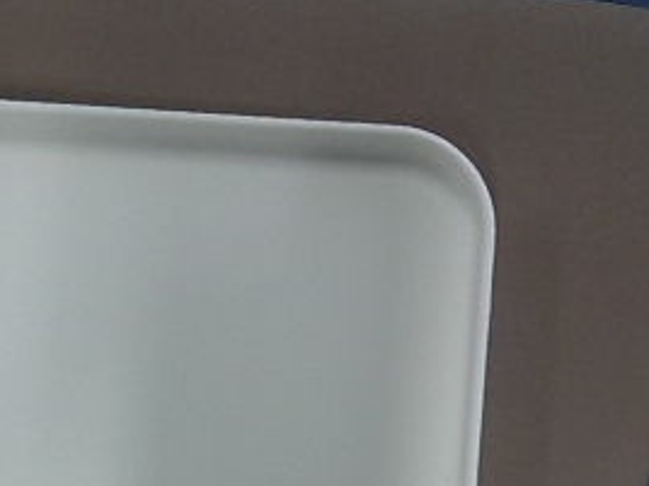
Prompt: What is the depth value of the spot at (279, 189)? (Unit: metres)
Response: approx. 0.380 metres

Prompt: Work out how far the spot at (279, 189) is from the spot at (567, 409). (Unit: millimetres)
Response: approx. 121 millimetres

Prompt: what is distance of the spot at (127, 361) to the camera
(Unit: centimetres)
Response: approx. 38.4 centimetres

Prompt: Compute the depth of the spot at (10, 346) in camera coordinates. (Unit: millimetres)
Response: approx. 390 millimetres

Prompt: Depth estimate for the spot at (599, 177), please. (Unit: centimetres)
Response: approx. 36.6 centimetres

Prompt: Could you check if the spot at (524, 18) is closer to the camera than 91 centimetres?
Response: yes

